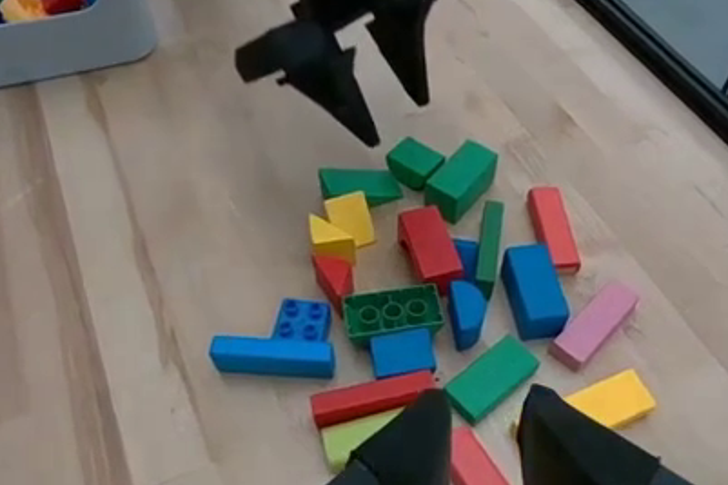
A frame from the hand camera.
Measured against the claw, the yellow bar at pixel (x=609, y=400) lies right.
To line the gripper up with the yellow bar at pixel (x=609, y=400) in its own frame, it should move 0.099 metres right and 0.131 metres down.
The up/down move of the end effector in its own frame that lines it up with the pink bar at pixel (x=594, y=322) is 0.097 metres down.
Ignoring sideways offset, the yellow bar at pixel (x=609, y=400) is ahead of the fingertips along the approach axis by 0.232 metres.
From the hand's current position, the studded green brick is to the left.
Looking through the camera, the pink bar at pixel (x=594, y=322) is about 0.404 metres away.
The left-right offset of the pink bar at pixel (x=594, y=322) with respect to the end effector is 0.099 metres right.
